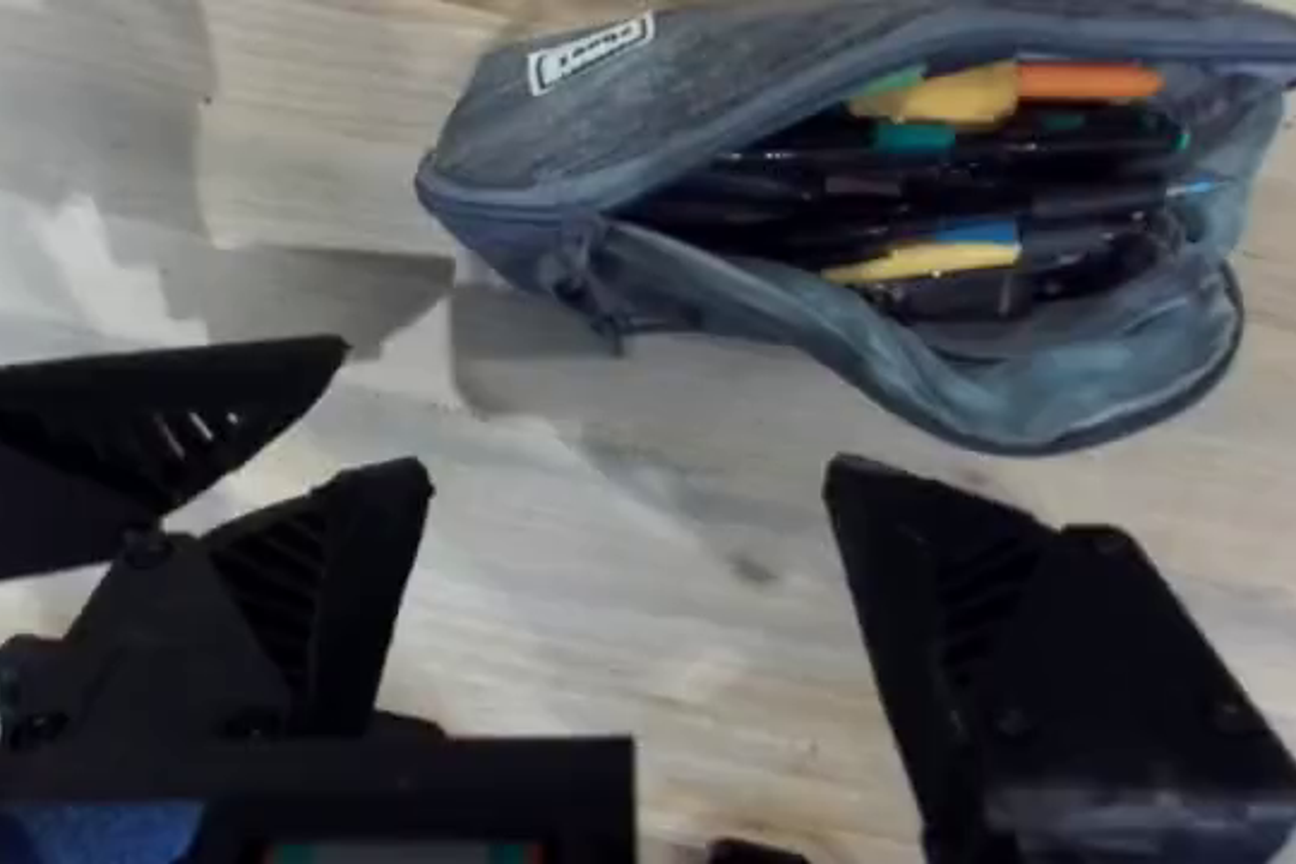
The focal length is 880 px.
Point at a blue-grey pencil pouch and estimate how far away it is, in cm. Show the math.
Pixel: (850, 229)
Edges: (442, 228), (1244, 228)
Apparent size = 1244 - 442 = 802 px
Real size: about 22.5 cm
Distance = focal length * real size / apparent size = 880 * 22.5 / 802 = 24.7 cm
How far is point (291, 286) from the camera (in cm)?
31.9
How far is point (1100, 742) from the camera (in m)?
0.105
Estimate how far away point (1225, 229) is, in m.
0.246
